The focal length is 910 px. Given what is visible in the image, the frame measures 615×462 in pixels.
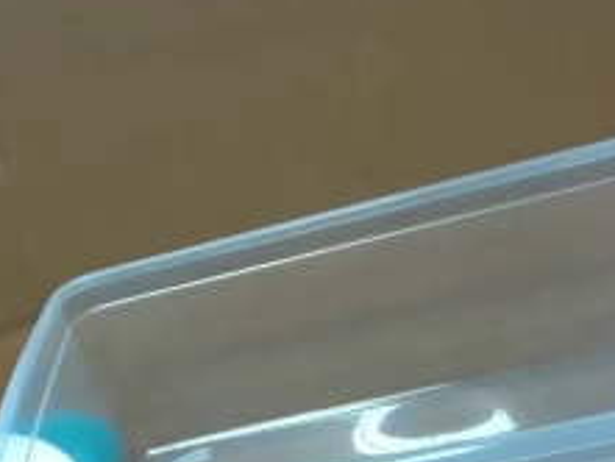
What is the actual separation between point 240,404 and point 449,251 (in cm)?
12.1

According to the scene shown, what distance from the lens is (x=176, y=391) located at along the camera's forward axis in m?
0.430

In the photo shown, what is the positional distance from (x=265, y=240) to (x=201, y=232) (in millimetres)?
212

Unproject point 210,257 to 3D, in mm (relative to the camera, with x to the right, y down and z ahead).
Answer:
(-45, 12, 411)

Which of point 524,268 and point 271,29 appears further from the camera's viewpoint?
point 271,29

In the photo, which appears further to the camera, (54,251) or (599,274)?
(54,251)

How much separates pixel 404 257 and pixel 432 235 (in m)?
0.015

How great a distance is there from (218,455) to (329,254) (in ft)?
0.359

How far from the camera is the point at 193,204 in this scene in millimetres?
609

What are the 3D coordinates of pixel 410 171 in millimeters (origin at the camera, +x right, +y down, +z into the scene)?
(64, -38, 621)

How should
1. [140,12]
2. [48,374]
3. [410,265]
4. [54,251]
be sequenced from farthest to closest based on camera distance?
[54,251], [140,12], [410,265], [48,374]

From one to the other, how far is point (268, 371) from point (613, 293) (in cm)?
15.9

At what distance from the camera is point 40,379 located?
13.67 inches

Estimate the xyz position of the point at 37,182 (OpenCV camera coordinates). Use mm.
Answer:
(-181, -33, 590)

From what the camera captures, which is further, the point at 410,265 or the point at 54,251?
the point at 54,251

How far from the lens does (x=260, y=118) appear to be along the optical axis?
594 millimetres

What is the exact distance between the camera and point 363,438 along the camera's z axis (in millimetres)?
419

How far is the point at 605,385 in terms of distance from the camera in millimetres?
423

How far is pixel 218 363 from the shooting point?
1.400 ft

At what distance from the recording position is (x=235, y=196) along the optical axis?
61.1 cm

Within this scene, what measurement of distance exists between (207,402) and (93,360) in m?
0.060

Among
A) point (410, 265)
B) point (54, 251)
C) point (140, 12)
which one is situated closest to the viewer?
point (410, 265)

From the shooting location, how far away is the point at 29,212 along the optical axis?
0.596m
